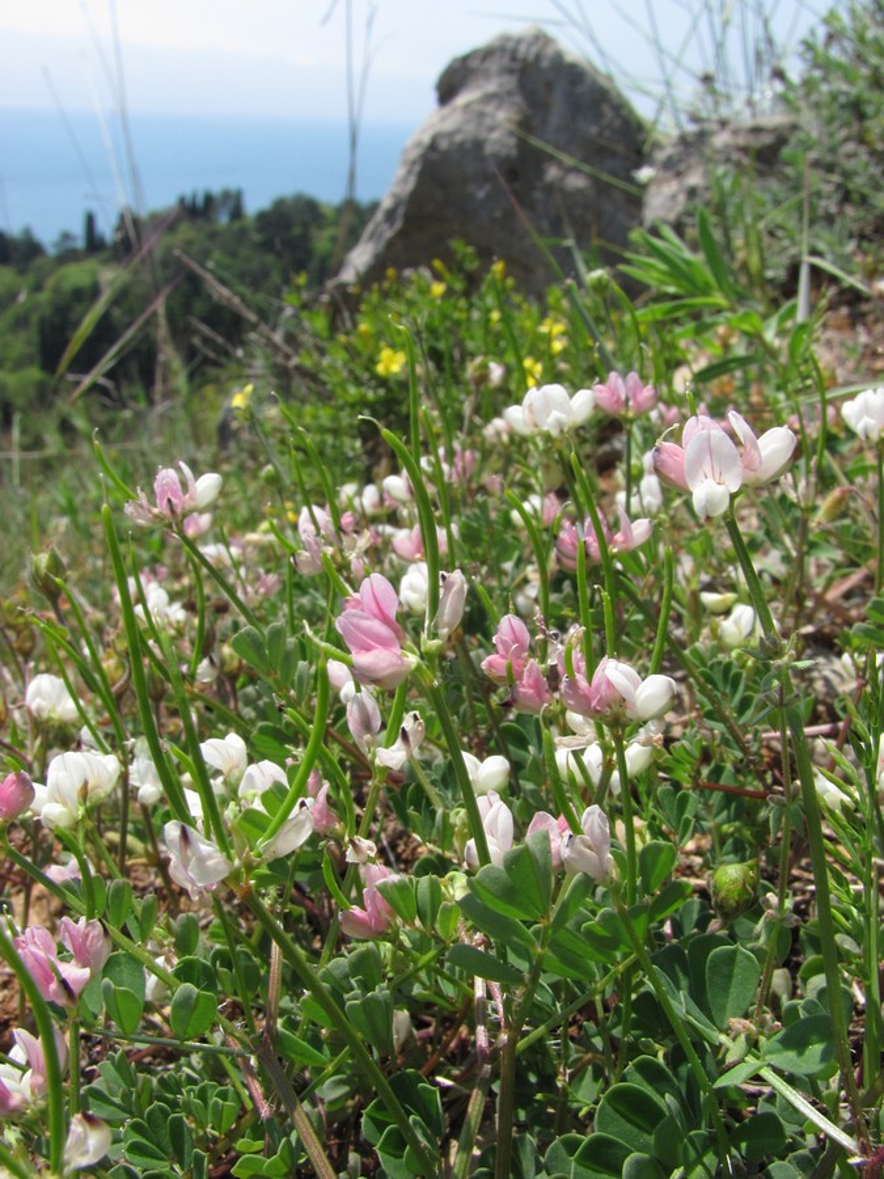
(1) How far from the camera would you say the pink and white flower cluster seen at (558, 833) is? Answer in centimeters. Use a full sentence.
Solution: Looking through the camera, the pink and white flower cluster seen at (558, 833) is about 30.4 cm away.
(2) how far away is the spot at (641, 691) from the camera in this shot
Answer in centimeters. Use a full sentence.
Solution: Looking through the camera, the spot at (641, 691) is about 29.7 cm away.
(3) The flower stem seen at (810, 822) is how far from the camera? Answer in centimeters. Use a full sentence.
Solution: The z-distance from the camera to the flower stem seen at (810, 822) is 28.2 cm.
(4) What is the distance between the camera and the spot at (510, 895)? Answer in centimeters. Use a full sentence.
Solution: The picture puts the spot at (510, 895) at a depth of 28.0 cm.
